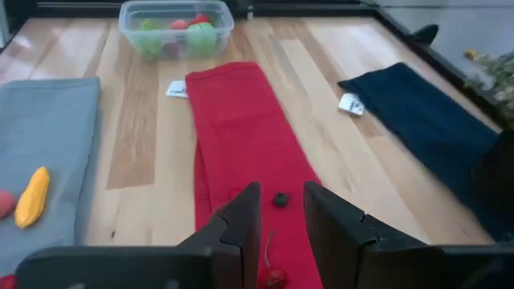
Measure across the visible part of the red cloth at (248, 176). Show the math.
Actual span: about 13.0 cm
Edge pixels: (194, 180), (314, 173)
Span in pixels = sqrt((314 - 194)^2 + (180 - 173)^2) = 120 px
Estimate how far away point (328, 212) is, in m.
0.076
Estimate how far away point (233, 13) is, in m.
0.540
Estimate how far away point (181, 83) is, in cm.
38.4
